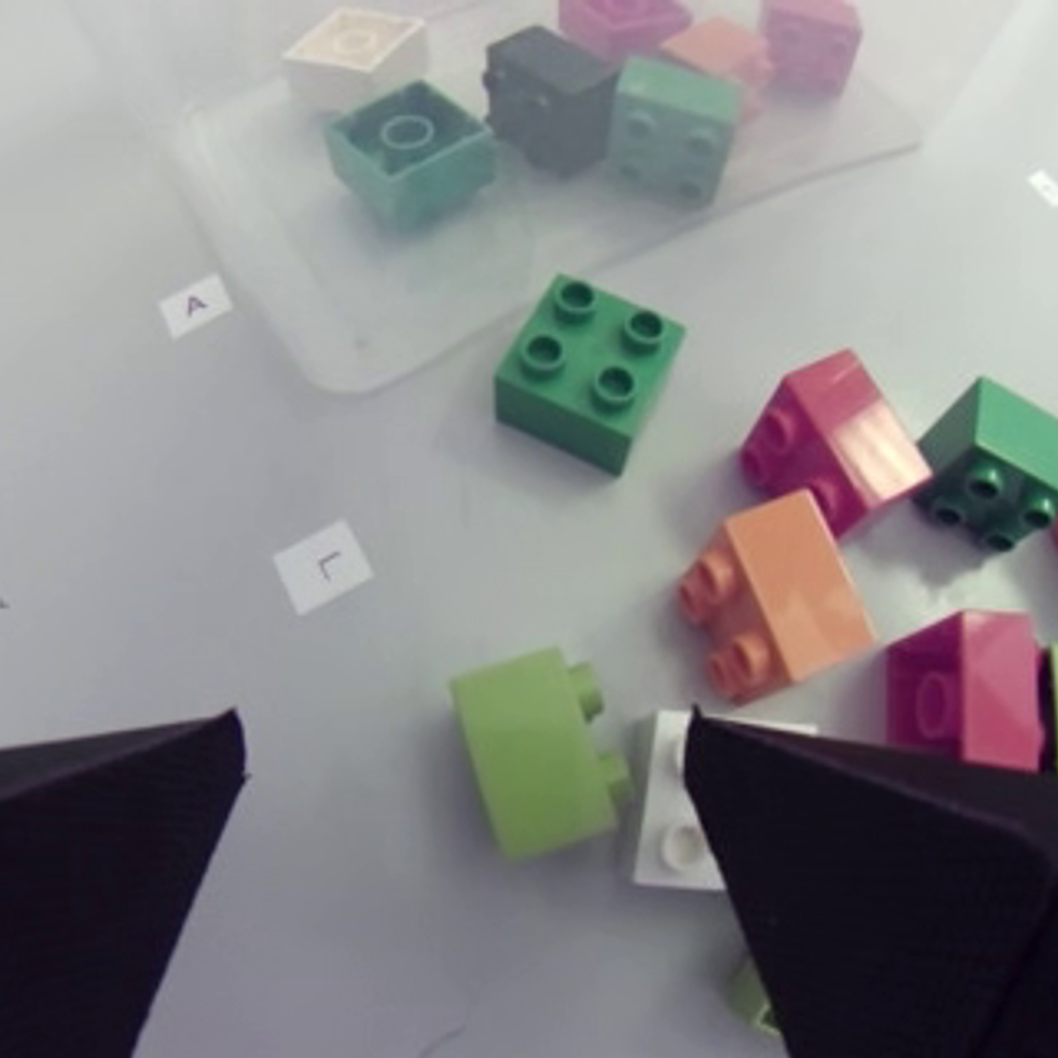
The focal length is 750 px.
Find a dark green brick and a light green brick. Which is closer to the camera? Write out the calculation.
Dark green brick: at (590, 368), depth ≈ 15.1 cm
Light green brick: at (543, 745), depth ≈ 11.4 cm
Comparison: 11.4 < 15.1
Closer: light green brick
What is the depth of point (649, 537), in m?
0.157
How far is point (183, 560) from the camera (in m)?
0.162
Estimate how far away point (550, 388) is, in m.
0.150
